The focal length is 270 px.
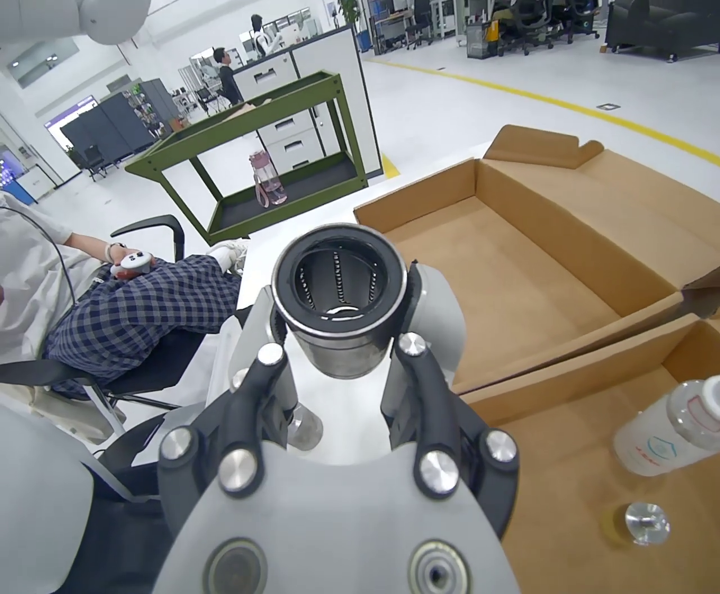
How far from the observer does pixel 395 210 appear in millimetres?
448

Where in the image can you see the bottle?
(663, 433)

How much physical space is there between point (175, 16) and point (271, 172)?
20.304ft

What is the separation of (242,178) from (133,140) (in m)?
3.65

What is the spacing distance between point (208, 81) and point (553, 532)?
22.805ft

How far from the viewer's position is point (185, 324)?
508mm

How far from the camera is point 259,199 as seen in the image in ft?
3.75

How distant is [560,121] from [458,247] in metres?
2.17

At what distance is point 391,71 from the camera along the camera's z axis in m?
4.37

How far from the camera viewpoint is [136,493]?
1.950ft

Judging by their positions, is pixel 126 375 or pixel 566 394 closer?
pixel 566 394

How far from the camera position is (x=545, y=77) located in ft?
7.85

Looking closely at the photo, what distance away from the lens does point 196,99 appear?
5.12 m

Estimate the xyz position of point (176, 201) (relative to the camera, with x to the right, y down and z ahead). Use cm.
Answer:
(-59.7, -29.5, 92.8)

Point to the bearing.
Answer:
[342, 348]

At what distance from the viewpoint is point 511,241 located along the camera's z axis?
36.3 cm

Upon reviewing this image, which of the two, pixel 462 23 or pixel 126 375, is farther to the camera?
pixel 462 23

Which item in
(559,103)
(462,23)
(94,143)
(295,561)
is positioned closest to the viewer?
(295,561)

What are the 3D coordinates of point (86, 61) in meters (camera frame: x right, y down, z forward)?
(-4.632, -4.008, 4.283)
